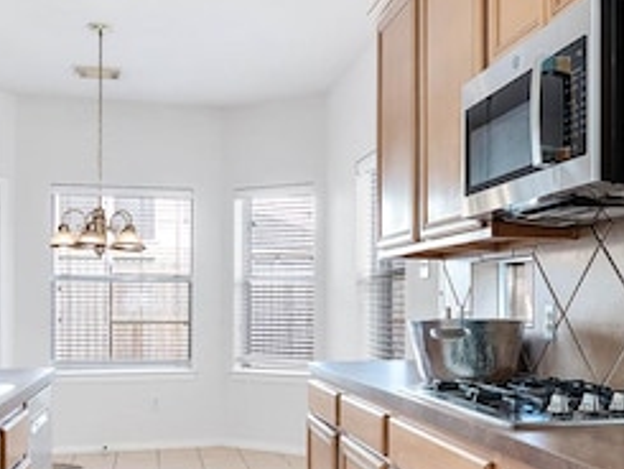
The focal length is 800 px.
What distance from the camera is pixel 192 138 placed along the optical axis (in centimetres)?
661

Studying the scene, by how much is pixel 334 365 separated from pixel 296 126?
10.7ft

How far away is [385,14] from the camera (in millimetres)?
3349

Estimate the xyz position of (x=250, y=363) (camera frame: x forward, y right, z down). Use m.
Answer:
(6.38, -0.47, 1.04)

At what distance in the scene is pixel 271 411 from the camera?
20.2 feet

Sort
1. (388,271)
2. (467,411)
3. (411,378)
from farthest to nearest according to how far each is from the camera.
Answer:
(388,271) > (411,378) > (467,411)

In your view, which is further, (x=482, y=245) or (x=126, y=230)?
(x=126, y=230)

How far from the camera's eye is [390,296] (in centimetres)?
498

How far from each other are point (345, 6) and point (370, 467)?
2.74m

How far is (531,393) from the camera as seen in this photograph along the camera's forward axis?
198cm

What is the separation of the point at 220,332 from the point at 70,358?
45.9 inches

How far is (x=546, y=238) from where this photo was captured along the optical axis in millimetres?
2467

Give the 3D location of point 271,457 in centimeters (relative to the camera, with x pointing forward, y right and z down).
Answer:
(593, -29, 168)

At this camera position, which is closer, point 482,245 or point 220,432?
point 482,245

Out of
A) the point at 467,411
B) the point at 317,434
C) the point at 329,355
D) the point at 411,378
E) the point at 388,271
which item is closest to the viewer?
the point at 467,411

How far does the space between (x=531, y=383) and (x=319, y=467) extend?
1.34 meters

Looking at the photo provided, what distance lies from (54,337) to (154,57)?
238 cm

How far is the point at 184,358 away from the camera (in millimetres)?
6531

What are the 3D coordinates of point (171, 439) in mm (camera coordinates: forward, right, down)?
(6412, -1101, 1650)

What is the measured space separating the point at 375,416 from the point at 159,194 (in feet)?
14.4

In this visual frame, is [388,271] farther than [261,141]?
No

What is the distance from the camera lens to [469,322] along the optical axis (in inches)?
96.8

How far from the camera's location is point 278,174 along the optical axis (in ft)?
20.7
